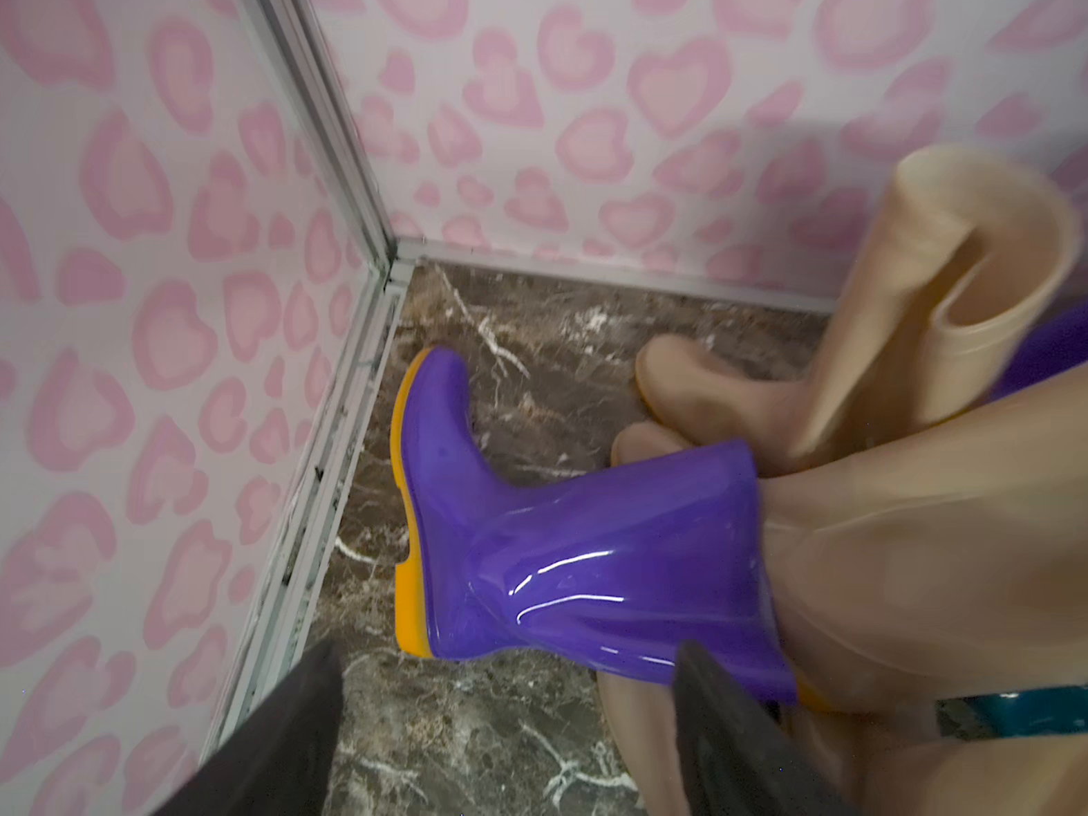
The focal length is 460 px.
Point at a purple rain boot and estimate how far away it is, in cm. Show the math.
Pixel: (605, 566)
Edges: (405, 499), (758, 543)
Size in the image = √((758 − 405)² + (543 − 499)²) = 356 px
True size ≈ 26.0 cm
Distance = focal length × true size ÷ size in the image = 460 × 26.0 ÷ 356 = 33.6 cm
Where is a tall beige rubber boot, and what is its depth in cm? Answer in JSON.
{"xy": [973, 558], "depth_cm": 24.1}
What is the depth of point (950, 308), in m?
0.21
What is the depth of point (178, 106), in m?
0.30
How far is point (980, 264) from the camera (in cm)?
19.8
